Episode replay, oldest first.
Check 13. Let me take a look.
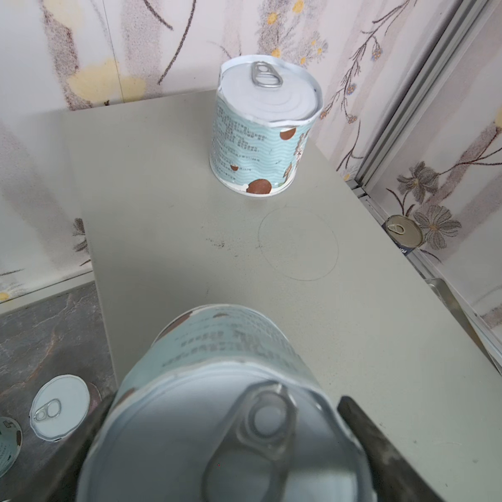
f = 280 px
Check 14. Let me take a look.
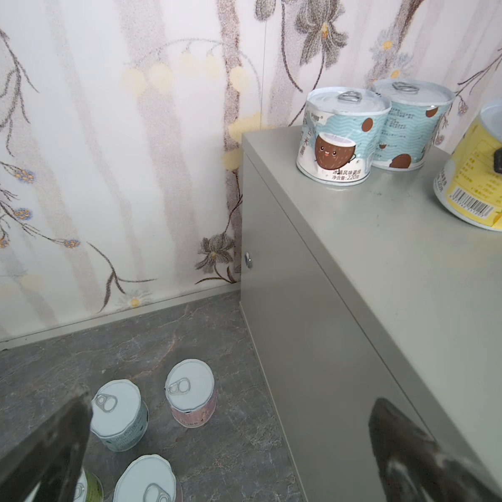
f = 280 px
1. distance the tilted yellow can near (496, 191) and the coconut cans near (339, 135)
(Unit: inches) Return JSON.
{"value_in": 4.7}
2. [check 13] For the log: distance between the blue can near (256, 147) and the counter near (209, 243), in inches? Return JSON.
{"value_in": 2.7}
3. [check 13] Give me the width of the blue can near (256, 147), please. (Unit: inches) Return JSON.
{"value_in": 2.5}
